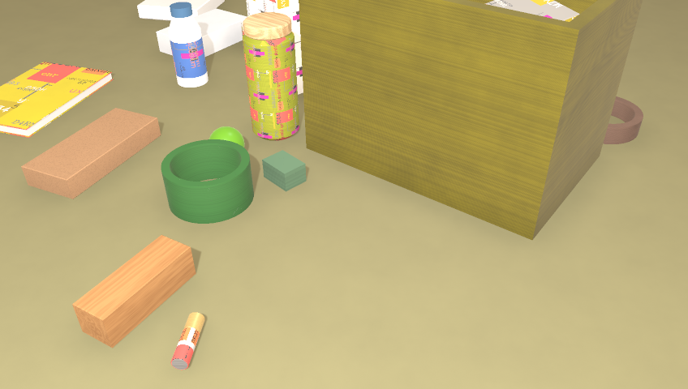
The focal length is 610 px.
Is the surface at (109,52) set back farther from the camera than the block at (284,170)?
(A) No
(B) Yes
B
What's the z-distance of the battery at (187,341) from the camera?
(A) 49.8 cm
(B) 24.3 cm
A
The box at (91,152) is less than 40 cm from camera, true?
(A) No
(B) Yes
A
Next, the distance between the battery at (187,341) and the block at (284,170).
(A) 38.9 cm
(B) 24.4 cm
B
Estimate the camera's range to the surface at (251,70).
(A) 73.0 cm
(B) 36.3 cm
A
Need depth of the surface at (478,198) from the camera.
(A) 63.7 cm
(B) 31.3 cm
A
